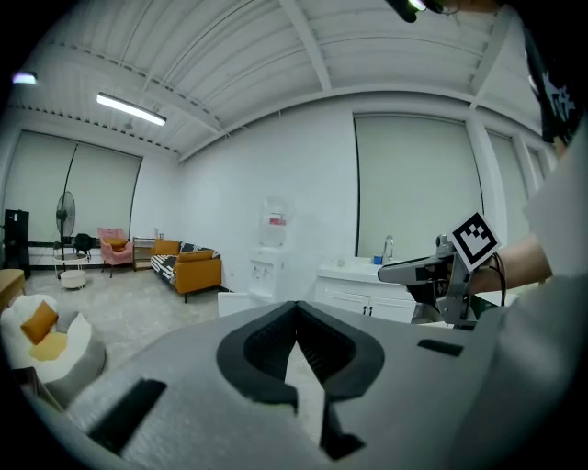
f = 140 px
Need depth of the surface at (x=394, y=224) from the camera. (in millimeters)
1213
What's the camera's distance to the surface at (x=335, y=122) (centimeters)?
132.6
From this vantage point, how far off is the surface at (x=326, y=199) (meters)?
1.354
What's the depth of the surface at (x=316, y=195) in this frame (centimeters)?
139.7
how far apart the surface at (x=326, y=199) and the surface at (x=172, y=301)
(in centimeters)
230.3
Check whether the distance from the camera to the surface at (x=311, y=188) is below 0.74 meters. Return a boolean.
False
